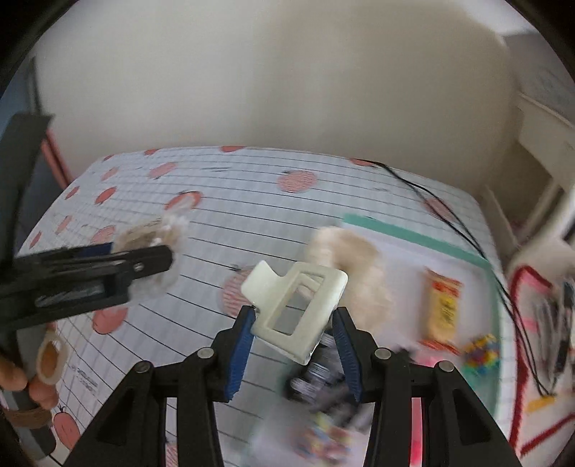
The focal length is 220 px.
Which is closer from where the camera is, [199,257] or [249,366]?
[249,366]

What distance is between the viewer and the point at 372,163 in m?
0.41

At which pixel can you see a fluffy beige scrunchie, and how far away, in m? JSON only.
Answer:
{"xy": [356, 266], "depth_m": 0.194}

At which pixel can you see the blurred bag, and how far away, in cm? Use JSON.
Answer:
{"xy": [158, 237], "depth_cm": 12.3}

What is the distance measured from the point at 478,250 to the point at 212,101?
0.67m

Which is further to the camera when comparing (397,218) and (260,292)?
(397,218)

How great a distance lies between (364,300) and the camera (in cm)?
16.9

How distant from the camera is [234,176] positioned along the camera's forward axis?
0.38 metres

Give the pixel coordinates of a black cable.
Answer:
(471,239)

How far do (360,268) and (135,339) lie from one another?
26.0 centimetres

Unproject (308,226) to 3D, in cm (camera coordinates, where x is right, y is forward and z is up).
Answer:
(2.4, 29.7, 3.6)

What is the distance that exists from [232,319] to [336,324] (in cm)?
14.6

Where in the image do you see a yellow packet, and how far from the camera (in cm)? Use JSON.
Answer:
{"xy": [444, 305], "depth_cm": 18.7}

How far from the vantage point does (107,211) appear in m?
0.35

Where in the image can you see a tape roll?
(50, 356)

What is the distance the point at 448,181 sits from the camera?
1.434 feet

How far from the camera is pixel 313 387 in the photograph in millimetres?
155

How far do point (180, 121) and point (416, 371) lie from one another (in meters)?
0.73

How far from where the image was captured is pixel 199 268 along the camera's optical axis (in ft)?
0.85

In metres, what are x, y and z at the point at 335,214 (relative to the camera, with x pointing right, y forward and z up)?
(0.065, 0.312, 0.056)

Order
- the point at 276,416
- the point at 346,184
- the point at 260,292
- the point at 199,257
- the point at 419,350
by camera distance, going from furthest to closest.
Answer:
the point at 346,184 → the point at 199,257 → the point at 419,350 → the point at 276,416 → the point at 260,292

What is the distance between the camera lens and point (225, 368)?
6.9 centimetres
